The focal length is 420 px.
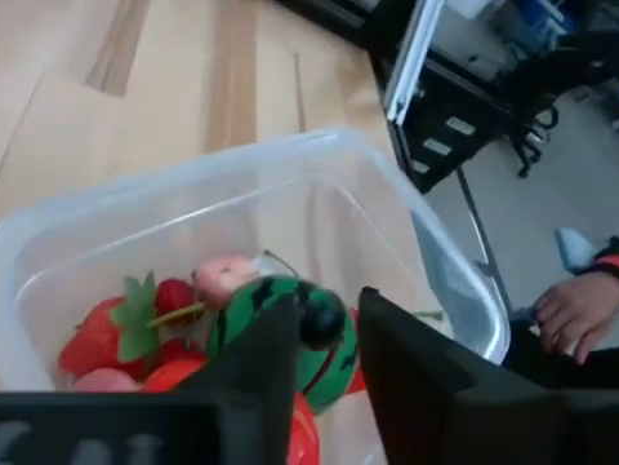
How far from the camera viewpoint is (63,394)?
3.5 cm

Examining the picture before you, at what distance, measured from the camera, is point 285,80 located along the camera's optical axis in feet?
1.188

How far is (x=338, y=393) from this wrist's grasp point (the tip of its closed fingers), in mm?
60

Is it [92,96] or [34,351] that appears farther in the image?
[92,96]

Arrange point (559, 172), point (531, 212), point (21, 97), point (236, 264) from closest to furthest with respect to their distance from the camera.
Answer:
point (236, 264) → point (21, 97) → point (531, 212) → point (559, 172)

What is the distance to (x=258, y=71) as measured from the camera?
1.138 feet

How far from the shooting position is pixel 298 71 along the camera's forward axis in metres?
0.381

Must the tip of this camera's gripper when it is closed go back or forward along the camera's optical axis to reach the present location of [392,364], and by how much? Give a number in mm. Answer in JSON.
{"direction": "back", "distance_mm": 29}

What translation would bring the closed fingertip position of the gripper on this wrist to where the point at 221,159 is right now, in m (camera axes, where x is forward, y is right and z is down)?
(0.033, -0.035, -0.045)

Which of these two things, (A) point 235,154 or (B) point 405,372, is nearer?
(B) point 405,372

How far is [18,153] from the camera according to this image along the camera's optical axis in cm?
19.5

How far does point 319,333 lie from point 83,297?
10.3cm

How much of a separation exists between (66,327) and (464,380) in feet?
0.527

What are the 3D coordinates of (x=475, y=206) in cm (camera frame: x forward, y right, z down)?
(246.8, 95.4, -15.2)

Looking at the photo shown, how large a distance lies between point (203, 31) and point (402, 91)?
20.6 cm

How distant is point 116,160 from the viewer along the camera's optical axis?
224 mm

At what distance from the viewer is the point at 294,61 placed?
15.30 inches

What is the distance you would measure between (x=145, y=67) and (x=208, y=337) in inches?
7.98

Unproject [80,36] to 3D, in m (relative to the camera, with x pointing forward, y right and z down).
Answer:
(0.258, -0.147, -0.125)

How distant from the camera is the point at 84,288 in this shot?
0.570 feet

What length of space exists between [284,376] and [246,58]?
0.325m

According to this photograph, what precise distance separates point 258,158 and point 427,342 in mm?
101

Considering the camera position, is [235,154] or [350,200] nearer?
[235,154]

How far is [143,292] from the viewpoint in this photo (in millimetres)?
163

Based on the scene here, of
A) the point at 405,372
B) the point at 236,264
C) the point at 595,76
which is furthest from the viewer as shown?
the point at 595,76

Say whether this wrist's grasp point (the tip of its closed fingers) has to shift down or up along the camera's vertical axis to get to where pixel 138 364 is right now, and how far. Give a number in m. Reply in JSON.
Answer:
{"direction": "down", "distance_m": 0.028}

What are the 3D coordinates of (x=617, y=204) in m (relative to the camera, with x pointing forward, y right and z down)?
(3.896, 2.772, -0.249)
